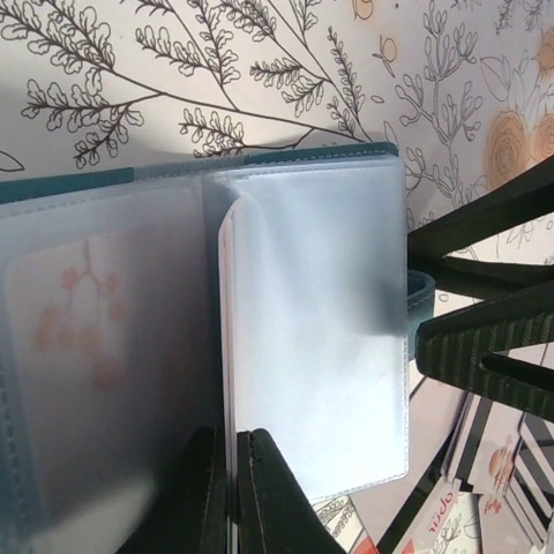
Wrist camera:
In this image, the depth of the lifted sleeve at (309,323) is roughly 13 cm.
